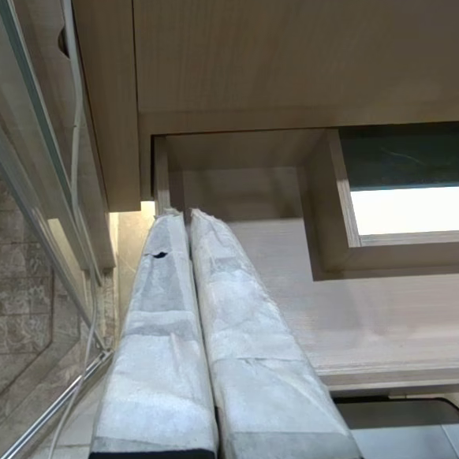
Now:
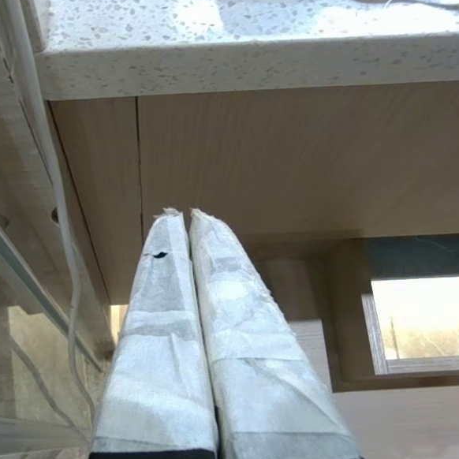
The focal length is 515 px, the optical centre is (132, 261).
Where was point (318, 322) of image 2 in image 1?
[300, 221]
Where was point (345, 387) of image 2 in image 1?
[324, 277]
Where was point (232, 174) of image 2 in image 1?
[209, 20]
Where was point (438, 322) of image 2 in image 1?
[410, 225]
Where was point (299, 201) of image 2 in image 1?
[271, 60]
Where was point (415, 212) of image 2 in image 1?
[375, 80]
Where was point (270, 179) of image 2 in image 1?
[243, 28]
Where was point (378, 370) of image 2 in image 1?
[350, 243]
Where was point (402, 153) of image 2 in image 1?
out of view
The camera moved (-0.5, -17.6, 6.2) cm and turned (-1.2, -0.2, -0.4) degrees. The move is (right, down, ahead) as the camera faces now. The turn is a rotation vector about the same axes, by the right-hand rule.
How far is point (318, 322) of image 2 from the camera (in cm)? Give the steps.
Match in image 1: (300, 221)
Lens distortion: small
With the camera's turn undone = (300, 221) rotated by (1.2, 0.2, 0.4) degrees = (303, 211)
Shift in y = 211 - 322 = -111 px
Pixels from centre = 211 - 261 = -50 px
Depth = (focal length * move down - pixels from centre * move ahead) / shift = (515 * (-17.6) - (-50) * 6.2) / (-111) = (-9064 - (-310)) / (-111) = -8754 / (-111) = 78.9 cm
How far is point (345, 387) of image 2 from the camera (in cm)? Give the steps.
Match in image 1: (324, 277)
Lens distortion: small
With the camera's turn undone = (324, 277) rotated by (1.2, 0.2, 0.4) degrees = (326, 268)
Shift in y = 268 - 387 = -119 px
Pixels from centre = 268 - 261 = 7 px
Depth = (focal length * move down - pixels from centre * move ahead) / shift = (515 * (-17.6) - 7 * 6.2) / (-119) = (-9064 - 43.4) / (-119) = -9107.4 / (-119) = 76.5 cm
